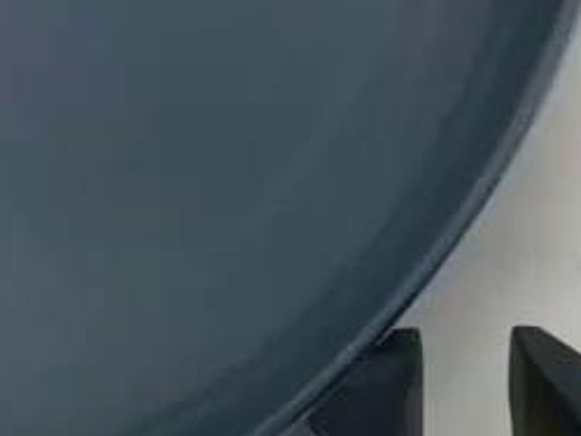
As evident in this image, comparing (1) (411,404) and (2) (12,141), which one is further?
(2) (12,141)

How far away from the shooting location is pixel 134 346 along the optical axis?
0.135 m

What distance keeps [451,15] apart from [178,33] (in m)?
0.051

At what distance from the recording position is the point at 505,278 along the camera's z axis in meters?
0.128

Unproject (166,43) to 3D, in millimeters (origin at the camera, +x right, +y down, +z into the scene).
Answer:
(-22, -33, 145)

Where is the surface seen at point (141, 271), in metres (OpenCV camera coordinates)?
(-0.026, 0.010, 0.138)

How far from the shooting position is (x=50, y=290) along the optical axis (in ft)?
0.464

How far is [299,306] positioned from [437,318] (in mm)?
25

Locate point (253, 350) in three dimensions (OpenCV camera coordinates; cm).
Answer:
(-0.6, 2.2, 12.8)

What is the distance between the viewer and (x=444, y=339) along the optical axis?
12.9cm

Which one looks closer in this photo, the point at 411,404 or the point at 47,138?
the point at 411,404

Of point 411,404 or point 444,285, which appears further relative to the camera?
point 444,285

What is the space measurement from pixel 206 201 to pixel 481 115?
0.050 metres

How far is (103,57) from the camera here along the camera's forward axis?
0.148m

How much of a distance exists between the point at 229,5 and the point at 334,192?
4.2 cm

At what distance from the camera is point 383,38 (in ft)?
0.436

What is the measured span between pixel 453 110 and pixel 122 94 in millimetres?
62

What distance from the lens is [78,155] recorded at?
0.476ft

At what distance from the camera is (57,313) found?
140mm

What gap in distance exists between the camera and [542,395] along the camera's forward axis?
84mm

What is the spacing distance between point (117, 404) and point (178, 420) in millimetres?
12
